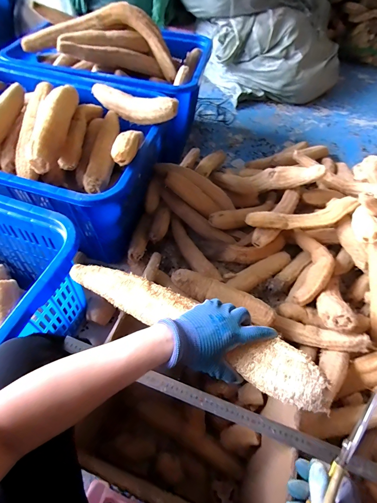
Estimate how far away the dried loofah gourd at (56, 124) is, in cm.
74.2
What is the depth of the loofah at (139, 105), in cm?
88.1
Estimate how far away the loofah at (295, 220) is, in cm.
95.1
